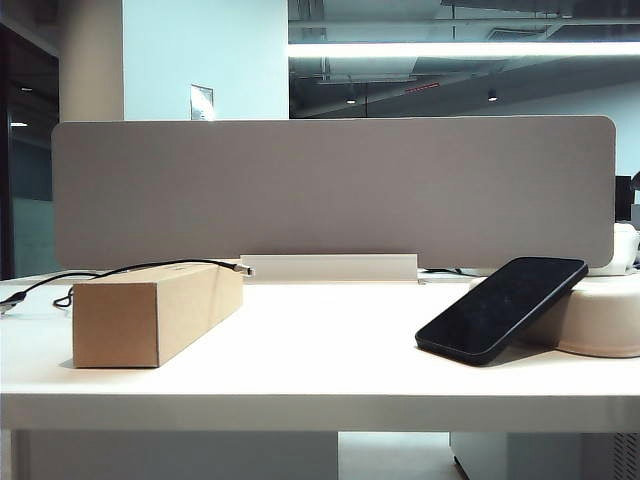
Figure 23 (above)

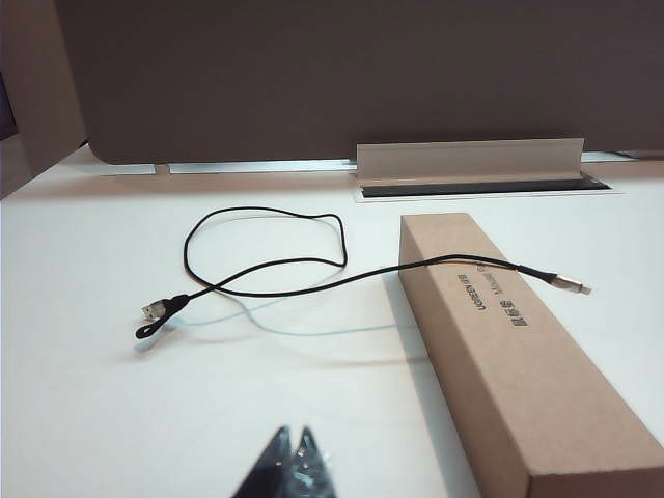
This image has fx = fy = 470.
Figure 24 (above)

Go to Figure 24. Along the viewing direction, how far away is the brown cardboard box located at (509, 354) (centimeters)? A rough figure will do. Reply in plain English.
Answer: The estimated depth of the brown cardboard box located at (509, 354) from the camera is 27 centimetres.
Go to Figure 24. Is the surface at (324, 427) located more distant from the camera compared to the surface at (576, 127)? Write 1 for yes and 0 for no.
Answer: 0
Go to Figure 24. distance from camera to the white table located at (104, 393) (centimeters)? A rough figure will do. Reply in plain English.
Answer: The white table located at (104, 393) has a depth from the camera of 33 centimetres.
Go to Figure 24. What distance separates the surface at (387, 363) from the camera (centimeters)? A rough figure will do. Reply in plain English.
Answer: The photo places the surface at (387, 363) at a depth of 36 centimetres.
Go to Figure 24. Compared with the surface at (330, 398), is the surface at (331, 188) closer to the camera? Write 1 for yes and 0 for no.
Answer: 0
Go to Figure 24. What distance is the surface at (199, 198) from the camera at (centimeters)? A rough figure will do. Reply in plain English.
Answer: The estimated depth of the surface at (199, 198) from the camera is 68 centimetres.
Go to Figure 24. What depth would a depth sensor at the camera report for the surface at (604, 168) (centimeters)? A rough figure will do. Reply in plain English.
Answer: Relative to the camera, the surface at (604, 168) sits at a depth of 80 centimetres.
